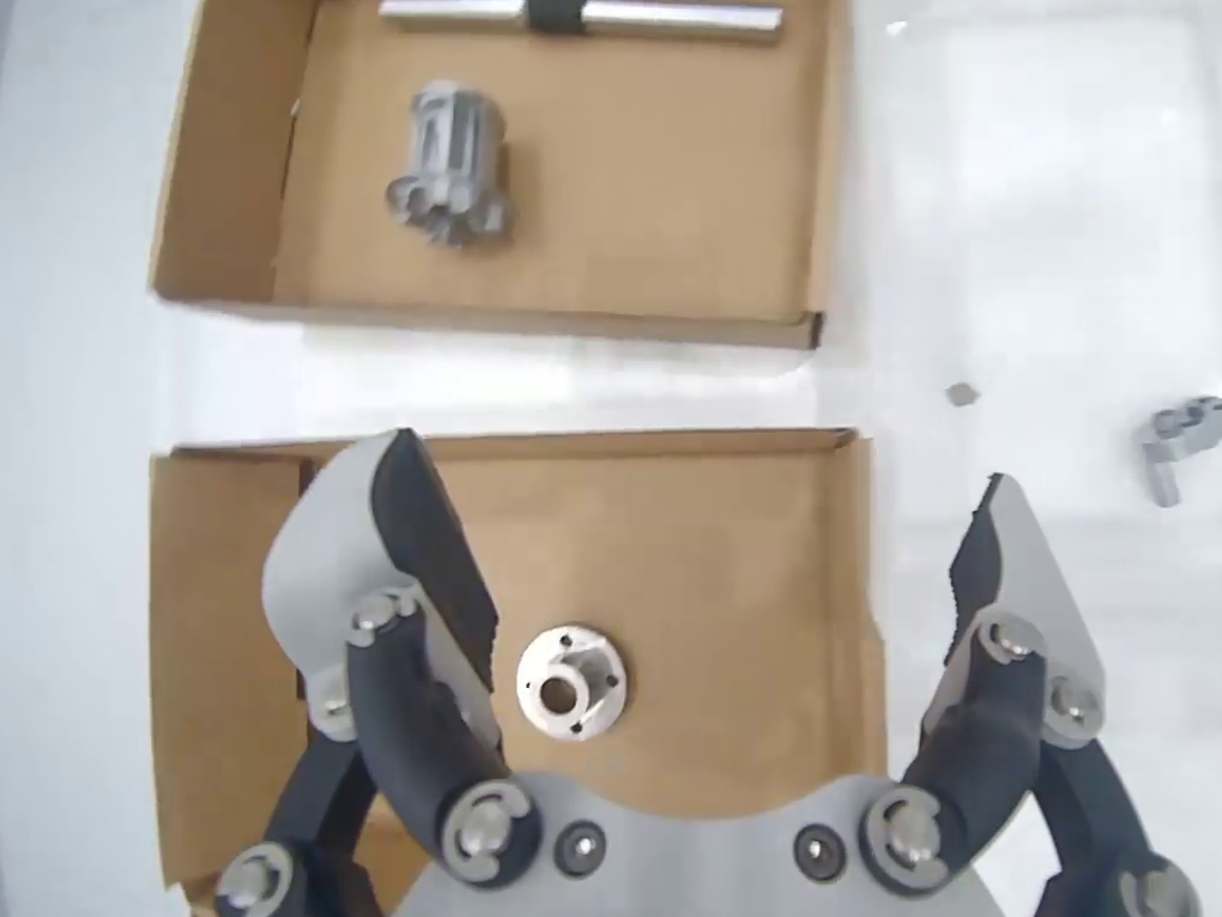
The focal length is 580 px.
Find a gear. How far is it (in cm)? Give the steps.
Location: (452, 182)
Endpoints: (438, 244), (483, 94)
Size in pixels = √((483 - 438)² + (244 - 94)²) = 157 px
True size ≈ 7.6 cm
Depth = focal length · true size / size in pixels = 580 · 7.6 / 157 = 28.1 cm
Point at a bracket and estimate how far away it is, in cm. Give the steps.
Location: (1191, 427)
Endpoints: (1145, 479), (1218, 396)
Size in pixels = √((1218 - 1145)² + (479 - 396)²) = 111 px
True size ≈ 4.5 cm
Depth = focal length · true size / size in pixels = 580 · 4.5 / 111 = 23.5 cm
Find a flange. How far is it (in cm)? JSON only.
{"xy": [569, 686], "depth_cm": 27.8}
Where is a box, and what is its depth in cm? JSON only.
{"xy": [732, 584], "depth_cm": 27.1}
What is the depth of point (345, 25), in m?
0.325
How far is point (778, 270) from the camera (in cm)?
28.9
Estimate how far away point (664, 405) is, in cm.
28.9
